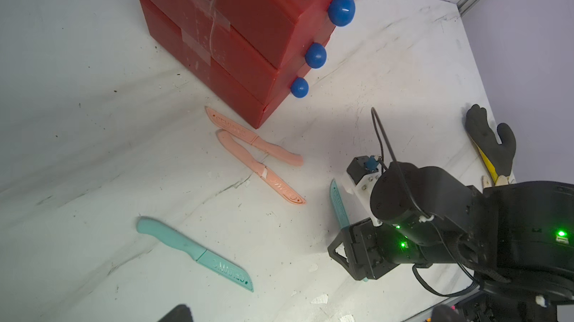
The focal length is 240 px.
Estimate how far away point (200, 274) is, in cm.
32.5
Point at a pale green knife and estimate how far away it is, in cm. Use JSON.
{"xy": [149, 226], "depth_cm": 31.4}
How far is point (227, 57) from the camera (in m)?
0.284
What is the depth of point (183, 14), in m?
0.274
